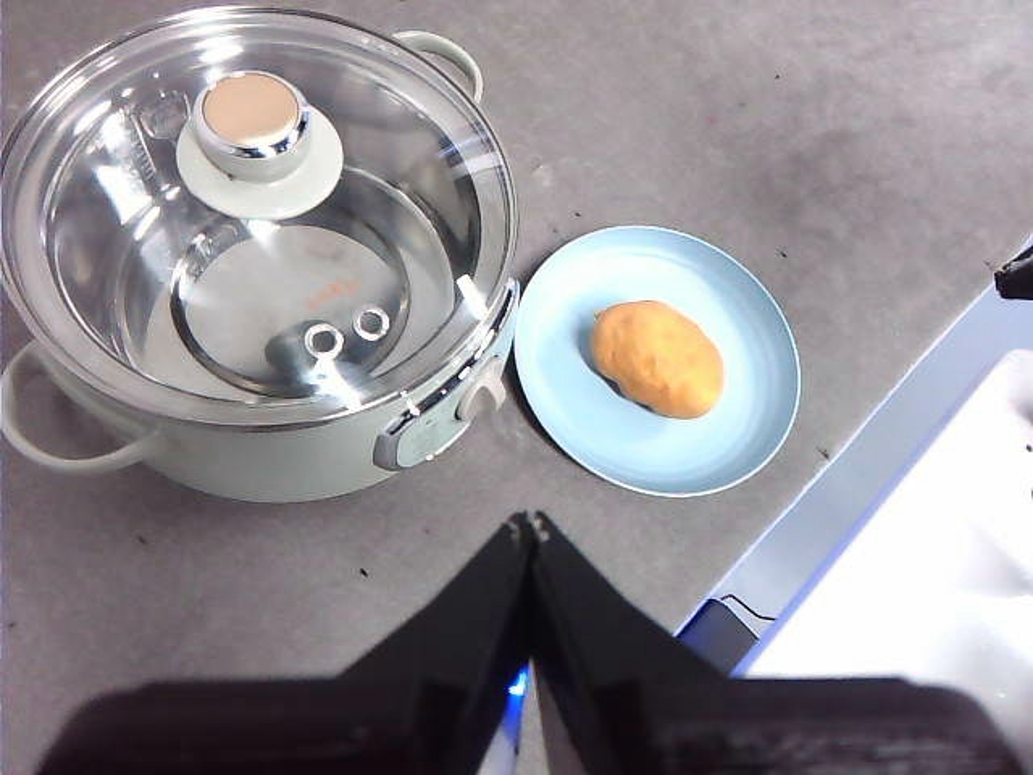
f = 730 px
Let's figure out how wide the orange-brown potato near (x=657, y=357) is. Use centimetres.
~6.5 centimetres
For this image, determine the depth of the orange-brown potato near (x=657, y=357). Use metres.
~0.459 metres
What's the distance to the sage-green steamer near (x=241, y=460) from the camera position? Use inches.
~13.4 inches
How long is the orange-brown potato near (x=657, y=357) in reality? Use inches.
~3.7 inches
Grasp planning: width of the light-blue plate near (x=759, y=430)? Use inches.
~7.7 inches
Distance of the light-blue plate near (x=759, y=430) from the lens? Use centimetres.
~49.1 centimetres
